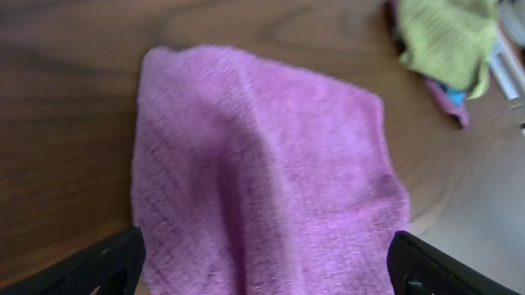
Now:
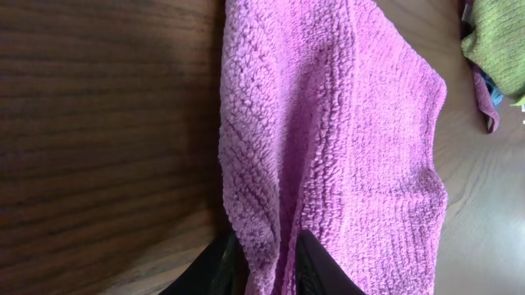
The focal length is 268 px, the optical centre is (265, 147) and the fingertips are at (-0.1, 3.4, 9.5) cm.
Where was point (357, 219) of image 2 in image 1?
[317, 241]
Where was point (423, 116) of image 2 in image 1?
[370, 130]
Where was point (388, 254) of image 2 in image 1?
[360, 264]
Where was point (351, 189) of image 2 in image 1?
[302, 218]
